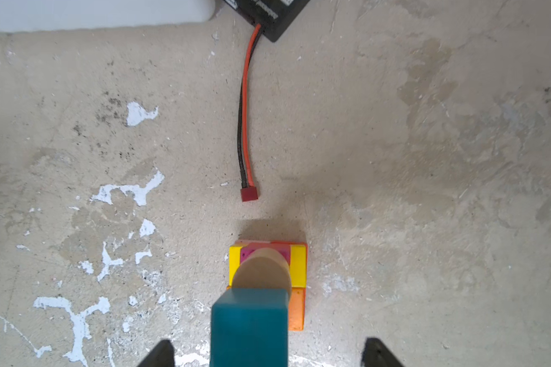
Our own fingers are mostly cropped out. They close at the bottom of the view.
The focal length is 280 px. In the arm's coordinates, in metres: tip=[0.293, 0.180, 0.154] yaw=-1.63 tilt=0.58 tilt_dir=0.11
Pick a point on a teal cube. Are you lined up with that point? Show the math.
Teal cube: at (249, 337)
Spot straight below the gripper: (267, 344)
Offset right in the picture ≈ -0.006 m
Offset up in the picture ≈ 0.003 m
Picture right, in the arm's axes = (cos(yaw), sin(yaw)) = (cos(-1.63), sin(-1.63)) = (-0.059, -0.998)
Picture up, in the arm's axes = (-sin(yaw), cos(yaw)) = (0.998, -0.059)
Move = offset right × picture right + offset up × picture up = -0.006 × (-0.059, -0.998) + 0.003 × (0.998, -0.059) = (0.003, 0.006) m
Goal = tip + move = (0.293, 0.180) + (0.003, 0.006) = (0.296, 0.186) m
Distance to move = √(0.003² + 0.006²) = 0.007 m
Lined up (within 0.02 m)? 0.007 < 0.02, so yes
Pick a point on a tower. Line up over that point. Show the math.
Tower: at (296, 263)
Spot straight below the gripper: (267, 344)
Offset right in the picture ≈ 0.012 m
Offset up in the picture ≈ 0.015 m
Picture right, in the arm's axes = (cos(yaw), sin(yaw)) = (cos(-1.63), sin(-1.63)) = (-0.059, -0.998)
Picture up, in the arm's axes = (-sin(yaw), cos(yaw)) = (0.998, -0.059)
Move = offset right × picture right + offset up × picture up = 0.012 × (-0.059, -0.998) + 0.015 × (0.998, -0.059) = (0.014, -0.013) m
Goal = tip + move = (0.293, 0.180) + (0.014, -0.013) = (0.307, 0.167) m
Distance to move = √(0.014² + (-0.013)²) = 0.019 m
Already lined up (within 0.02 m)? 0.019 < 0.02, so yes
